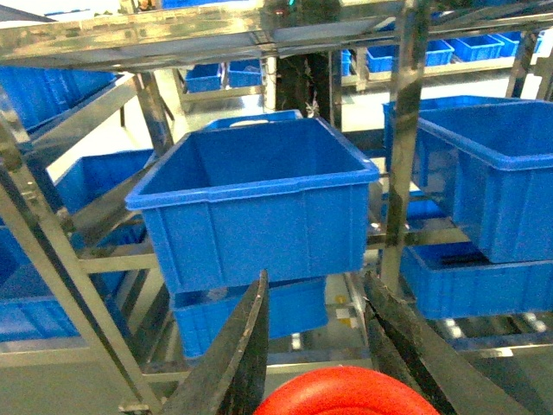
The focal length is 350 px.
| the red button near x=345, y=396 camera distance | 65 millimeters |
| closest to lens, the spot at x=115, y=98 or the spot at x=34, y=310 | the spot at x=34, y=310 |
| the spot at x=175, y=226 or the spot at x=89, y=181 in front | the spot at x=175, y=226 |
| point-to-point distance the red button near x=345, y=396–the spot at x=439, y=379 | 17 millimeters |
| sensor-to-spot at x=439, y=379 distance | 63 millimeters |
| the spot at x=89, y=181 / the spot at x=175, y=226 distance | 1206 millimeters |
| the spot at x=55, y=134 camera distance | 746 millimeters |
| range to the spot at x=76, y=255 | 697 millimeters |
